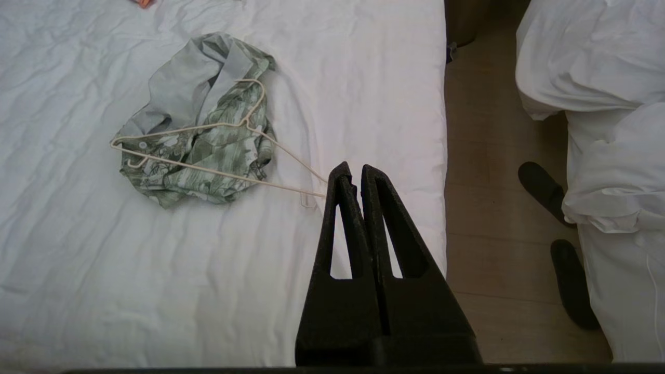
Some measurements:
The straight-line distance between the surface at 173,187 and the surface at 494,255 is 104.0cm.
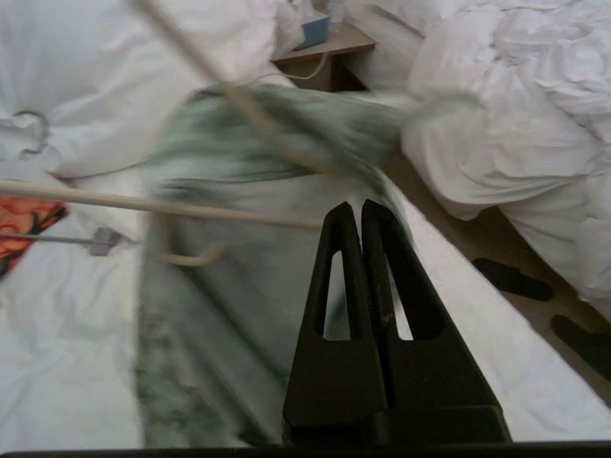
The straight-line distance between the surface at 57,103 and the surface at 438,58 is 100.0cm.
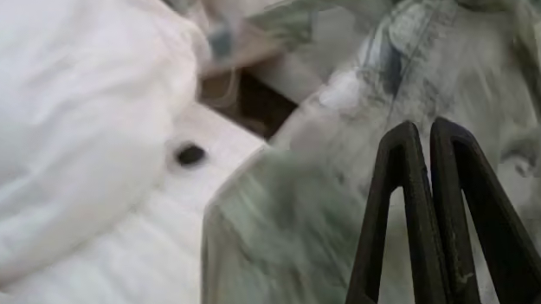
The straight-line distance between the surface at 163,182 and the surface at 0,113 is 32.8cm.
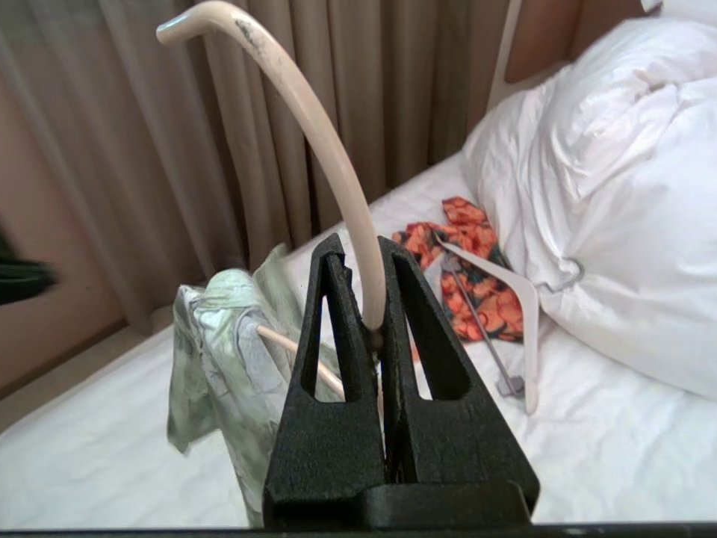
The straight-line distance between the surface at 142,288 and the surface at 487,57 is 169.1cm.
